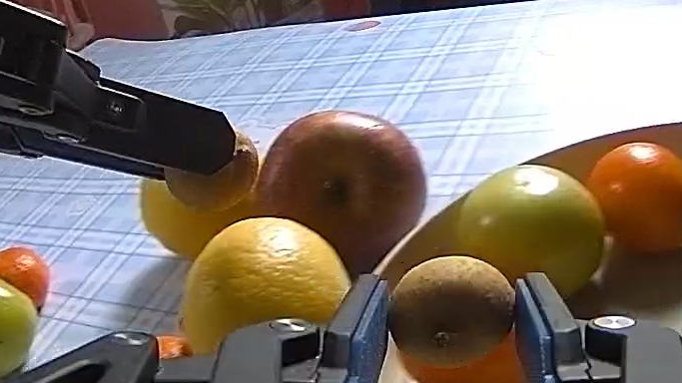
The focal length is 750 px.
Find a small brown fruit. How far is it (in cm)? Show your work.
Position in the image: (448, 302)
Endpoints: (451, 256), (451, 367)
Size in pixels = 367 − 256 = 111 px
Actual size ≈ 2.1 cm
Depth = focal length × actual size / size in pixels = 750 × 2.1 / 111 = 14.2 cm
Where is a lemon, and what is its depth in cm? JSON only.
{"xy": [260, 270], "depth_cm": 22.7}
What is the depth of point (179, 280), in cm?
32.7
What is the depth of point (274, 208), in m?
0.277
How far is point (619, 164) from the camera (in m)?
0.258
